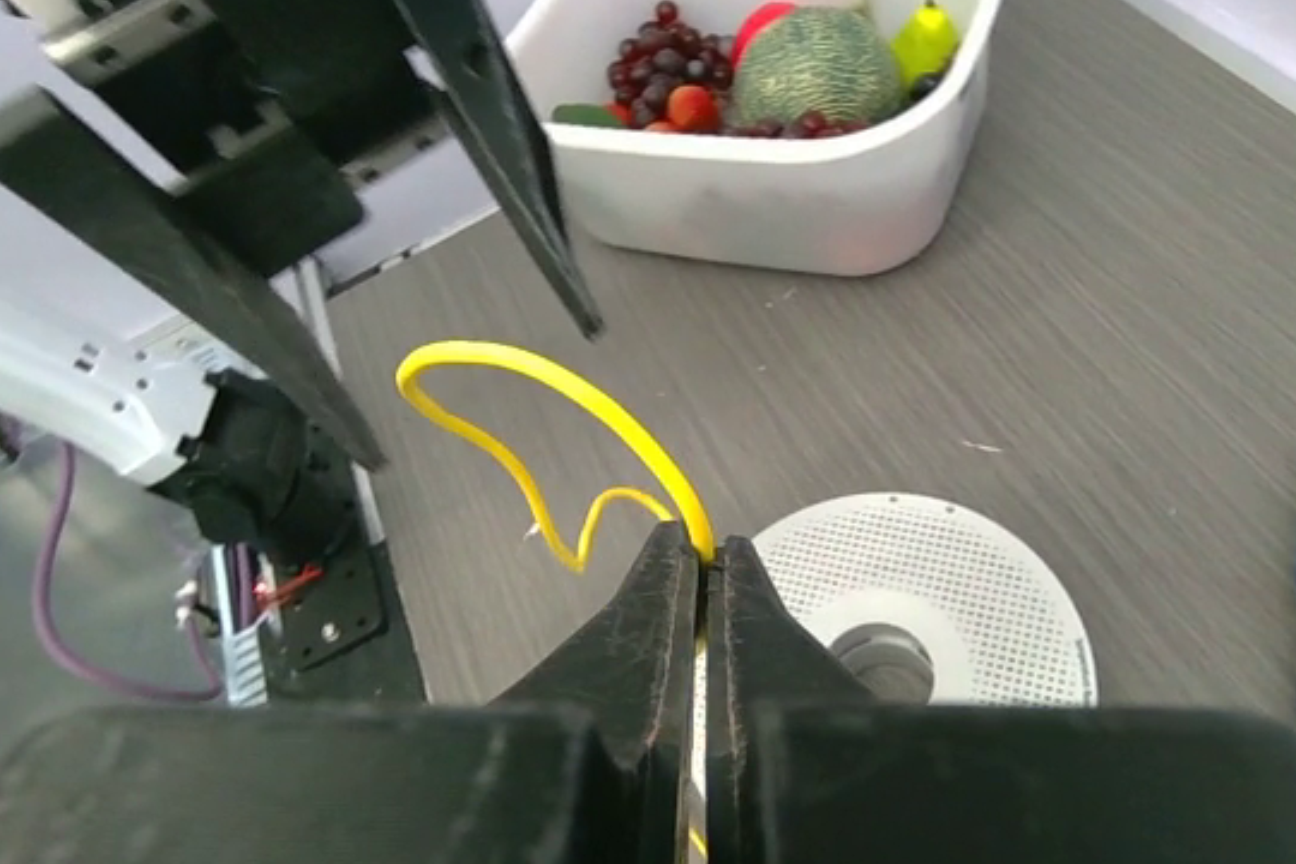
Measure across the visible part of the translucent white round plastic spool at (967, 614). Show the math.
Actual size ≈ 17.1 cm
Edge pixels: (785, 519), (1095, 681)
Size in the image = √((1095 - 785)² + (681 - 519)²) = 350 px
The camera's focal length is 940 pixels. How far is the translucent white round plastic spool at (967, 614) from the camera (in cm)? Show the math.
Depth = focal length · actual size / size in the image = 940 · 17.1 / 350 = 45.9 cm
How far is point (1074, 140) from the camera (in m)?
0.689
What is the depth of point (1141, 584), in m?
0.507
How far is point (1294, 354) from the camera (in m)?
0.556
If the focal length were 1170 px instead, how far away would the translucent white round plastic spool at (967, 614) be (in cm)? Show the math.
Depth = focal length · actual size / size in the image = 1170 · 17.1 / 350 = 57.2 cm
